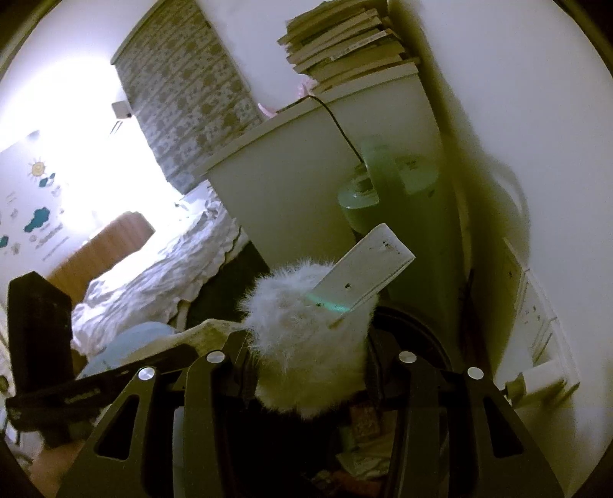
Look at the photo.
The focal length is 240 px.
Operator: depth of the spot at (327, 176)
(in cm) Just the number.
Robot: 50.6
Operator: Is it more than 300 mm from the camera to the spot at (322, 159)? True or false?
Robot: True.
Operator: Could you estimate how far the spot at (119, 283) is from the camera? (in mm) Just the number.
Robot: 1549
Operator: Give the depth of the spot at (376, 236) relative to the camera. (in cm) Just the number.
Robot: 9.7
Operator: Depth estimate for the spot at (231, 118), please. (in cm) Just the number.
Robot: 159.2
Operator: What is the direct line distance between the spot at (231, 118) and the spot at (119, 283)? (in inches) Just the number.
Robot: 65.4
